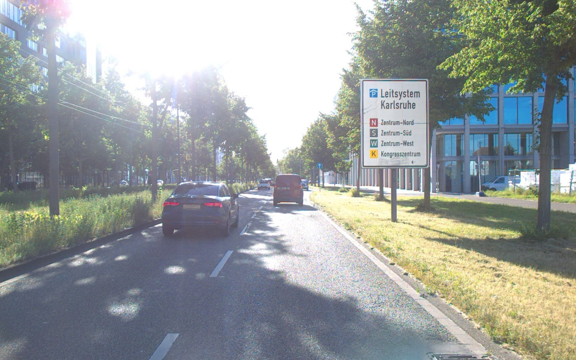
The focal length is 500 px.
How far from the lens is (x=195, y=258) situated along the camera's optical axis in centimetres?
1010

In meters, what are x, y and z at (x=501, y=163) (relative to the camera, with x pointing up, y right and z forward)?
(1.78, 24.73, 58.25)

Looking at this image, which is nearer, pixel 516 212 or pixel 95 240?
pixel 95 240

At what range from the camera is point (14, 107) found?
32696 mm

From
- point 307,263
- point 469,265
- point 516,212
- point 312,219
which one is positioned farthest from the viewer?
point 516,212

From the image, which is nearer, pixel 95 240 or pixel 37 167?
pixel 95 240

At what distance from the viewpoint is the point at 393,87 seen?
58.1 feet

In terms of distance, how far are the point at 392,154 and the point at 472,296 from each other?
37.8 feet

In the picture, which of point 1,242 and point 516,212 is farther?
point 516,212

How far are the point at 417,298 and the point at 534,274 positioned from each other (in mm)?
2626

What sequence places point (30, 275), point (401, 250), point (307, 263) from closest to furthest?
1. point (30, 275)
2. point (307, 263)
3. point (401, 250)

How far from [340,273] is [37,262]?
5.09 meters

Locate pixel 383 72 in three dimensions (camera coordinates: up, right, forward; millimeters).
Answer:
(4549, 4230, 22254)

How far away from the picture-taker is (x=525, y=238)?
1244 cm

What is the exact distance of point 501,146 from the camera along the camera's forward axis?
58.3m

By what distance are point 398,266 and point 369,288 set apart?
1740 millimetres

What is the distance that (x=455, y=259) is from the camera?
967cm

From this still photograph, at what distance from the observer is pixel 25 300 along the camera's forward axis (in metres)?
6.54

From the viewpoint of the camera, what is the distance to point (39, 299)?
259 inches

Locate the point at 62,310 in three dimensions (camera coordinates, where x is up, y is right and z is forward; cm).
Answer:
(-148, -270, 608)

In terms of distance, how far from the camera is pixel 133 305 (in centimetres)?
634

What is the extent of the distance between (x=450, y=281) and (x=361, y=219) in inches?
405

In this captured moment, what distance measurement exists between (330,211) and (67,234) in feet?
44.8
